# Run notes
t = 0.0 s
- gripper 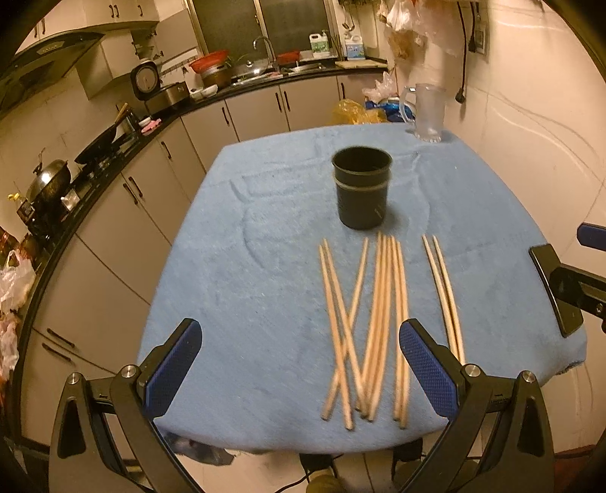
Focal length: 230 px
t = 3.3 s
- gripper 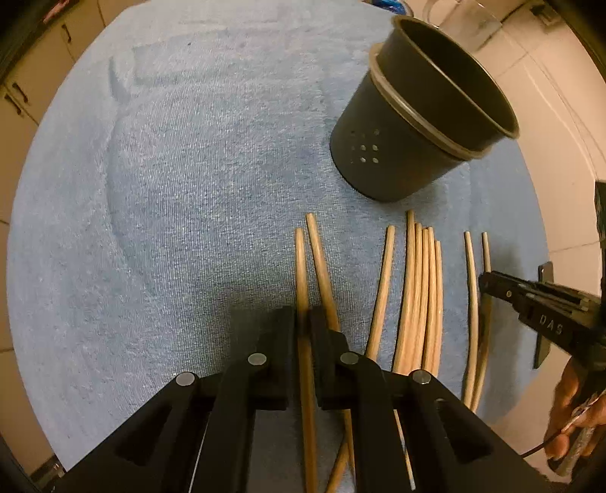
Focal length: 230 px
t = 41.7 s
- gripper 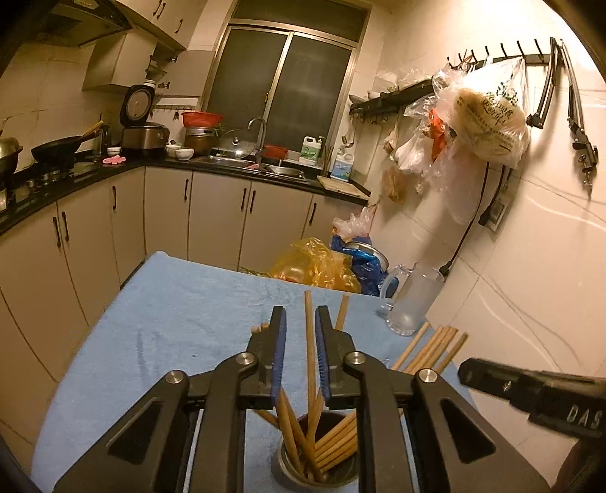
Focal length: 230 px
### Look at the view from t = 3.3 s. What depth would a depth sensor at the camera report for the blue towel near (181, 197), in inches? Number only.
5.1

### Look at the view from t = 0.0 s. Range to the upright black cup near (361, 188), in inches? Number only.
10.9

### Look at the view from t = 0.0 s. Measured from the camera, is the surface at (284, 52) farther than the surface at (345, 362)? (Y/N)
Y

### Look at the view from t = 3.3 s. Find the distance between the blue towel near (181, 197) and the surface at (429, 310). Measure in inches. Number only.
7.2

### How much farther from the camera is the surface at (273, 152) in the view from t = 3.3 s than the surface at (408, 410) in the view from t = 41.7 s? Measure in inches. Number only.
3.3

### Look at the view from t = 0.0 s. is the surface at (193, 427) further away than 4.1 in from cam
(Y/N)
Y

